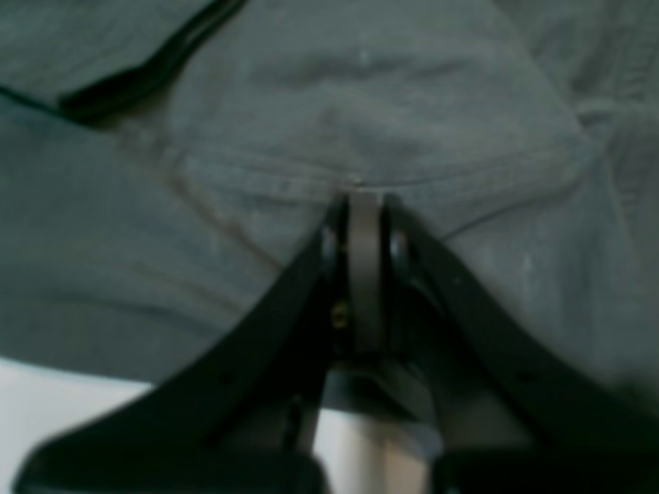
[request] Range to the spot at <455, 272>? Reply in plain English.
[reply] Approximately 79 mm.
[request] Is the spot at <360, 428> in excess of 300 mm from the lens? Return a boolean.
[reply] False
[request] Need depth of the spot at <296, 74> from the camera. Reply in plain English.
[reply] Depth: 141 mm.
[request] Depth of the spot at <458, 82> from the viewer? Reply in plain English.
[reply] Roughly 137 mm from the viewpoint.
